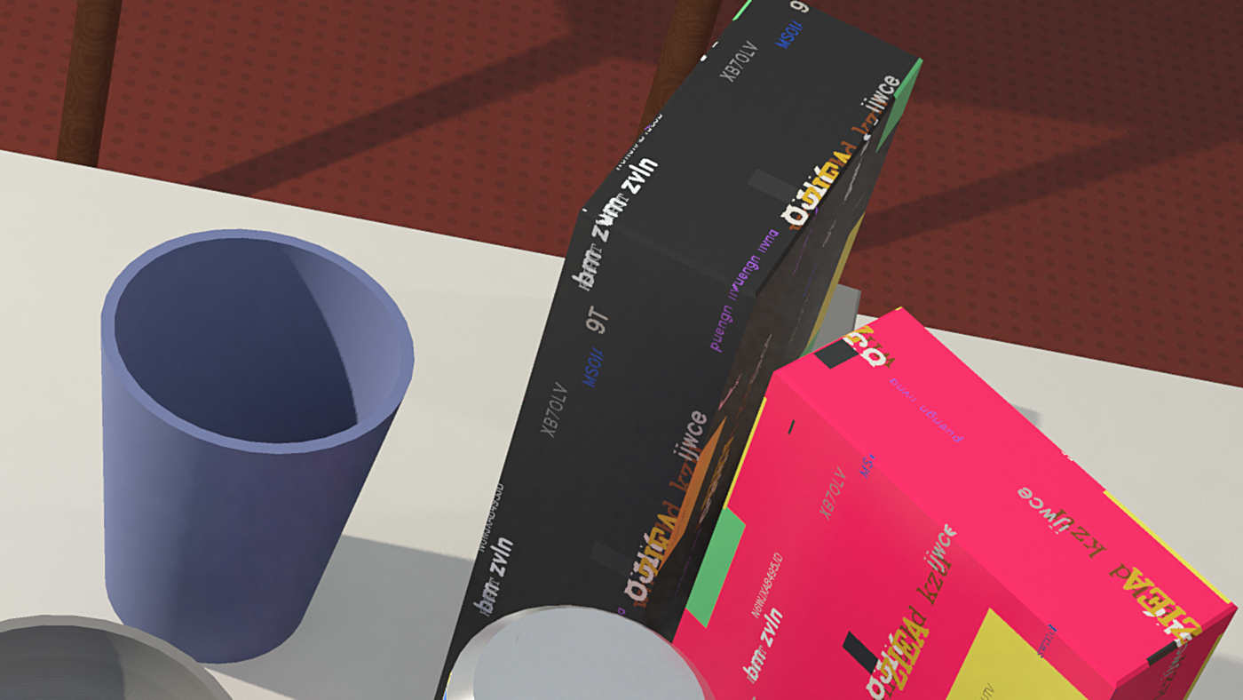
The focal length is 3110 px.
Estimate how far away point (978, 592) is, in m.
0.58
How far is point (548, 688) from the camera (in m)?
0.58
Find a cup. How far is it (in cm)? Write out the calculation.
Position in the image: (249, 372)
Edge pixels: (127, 625), (303, 240)
Size in the image = sqrt((303 - 127)^2 + (625 - 240)^2) = 423 px
Real size: about 10.1 cm
Depth = focal length * real size / size in the image = 3110 * 10.1 / 423 = 74.3 cm
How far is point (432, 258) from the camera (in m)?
0.86
